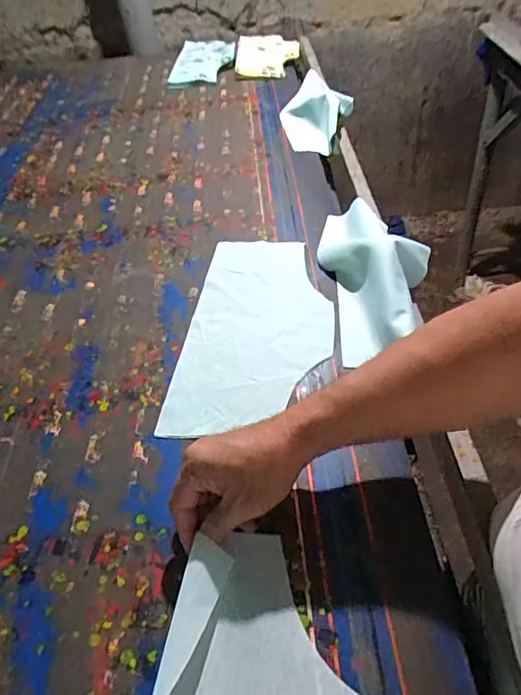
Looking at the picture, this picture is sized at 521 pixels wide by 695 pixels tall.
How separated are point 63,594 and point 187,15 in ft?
6.467

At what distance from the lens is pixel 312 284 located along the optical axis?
0.682 m

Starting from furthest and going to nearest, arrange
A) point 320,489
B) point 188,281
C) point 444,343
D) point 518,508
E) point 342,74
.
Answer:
1. point 342,74
2. point 188,281
3. point 320,489
4. point 444,343
5. point 518,508

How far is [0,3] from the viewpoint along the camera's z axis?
1.805 metres

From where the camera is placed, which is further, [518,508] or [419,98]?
[419,98]

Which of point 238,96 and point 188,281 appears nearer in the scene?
point 188,281

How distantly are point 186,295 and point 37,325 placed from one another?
203 millimetres

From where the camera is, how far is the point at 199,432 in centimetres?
53.2

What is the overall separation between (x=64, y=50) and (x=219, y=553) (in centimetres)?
205.0

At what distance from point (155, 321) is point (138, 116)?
26.27 inches

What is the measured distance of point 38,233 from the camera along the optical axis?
2.713ft

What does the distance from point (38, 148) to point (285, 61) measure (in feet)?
2.063

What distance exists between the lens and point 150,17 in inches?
70.12

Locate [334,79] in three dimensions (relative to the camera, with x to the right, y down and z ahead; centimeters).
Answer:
(28.1, -102.2, 191.7)

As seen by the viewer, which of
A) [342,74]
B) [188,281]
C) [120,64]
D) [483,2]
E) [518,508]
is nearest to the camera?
[518,508]

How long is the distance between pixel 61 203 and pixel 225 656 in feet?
2.548

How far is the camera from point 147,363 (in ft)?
2.001

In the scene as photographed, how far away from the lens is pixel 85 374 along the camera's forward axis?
0.610 m

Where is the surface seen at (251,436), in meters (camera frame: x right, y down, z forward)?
(-0.007, 0.076, 0.426)

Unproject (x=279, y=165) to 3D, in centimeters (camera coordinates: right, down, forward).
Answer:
(3.5, -33.6, 92.8)

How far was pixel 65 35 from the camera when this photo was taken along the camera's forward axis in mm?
1837

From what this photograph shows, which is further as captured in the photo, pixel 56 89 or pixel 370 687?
pixel 56 89

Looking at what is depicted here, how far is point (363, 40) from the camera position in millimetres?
1943
